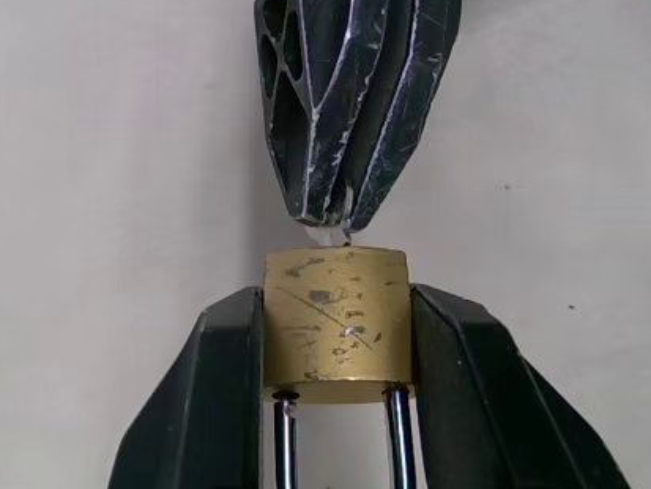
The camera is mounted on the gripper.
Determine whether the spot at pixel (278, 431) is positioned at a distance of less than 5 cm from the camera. No
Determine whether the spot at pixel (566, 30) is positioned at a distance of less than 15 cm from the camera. No
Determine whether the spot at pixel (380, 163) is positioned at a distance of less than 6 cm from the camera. No
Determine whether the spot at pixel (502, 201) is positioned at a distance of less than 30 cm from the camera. Yes
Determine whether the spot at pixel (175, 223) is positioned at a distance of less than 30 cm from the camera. Yes
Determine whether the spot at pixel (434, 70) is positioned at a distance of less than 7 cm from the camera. No
